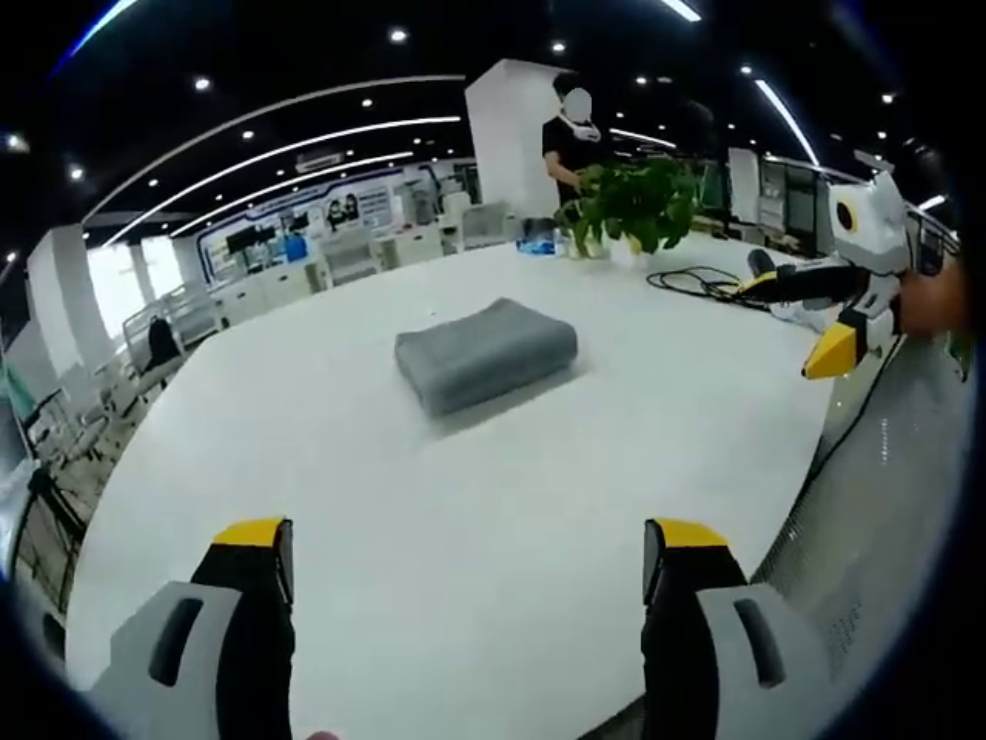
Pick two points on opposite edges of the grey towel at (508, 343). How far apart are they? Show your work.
Physical size ≈ 19.1 cm
Edges: (407, 380), (567, 323)
Size in pixels = √((567 − 407)² + (380 − 323)²) = 170 px
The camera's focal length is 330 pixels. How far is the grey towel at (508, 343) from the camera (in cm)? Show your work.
Distance = focal length × physical size / size in pixels = 330 × 19.1 / 170 = 37.1 cm
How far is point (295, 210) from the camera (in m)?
4.903
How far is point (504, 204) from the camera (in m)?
2.726
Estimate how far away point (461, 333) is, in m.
0.404
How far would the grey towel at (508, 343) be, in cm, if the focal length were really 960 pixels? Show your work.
Distance = focal length × physical size / size in pixels = 960 × 19.1 / 170 = 107.9 cm
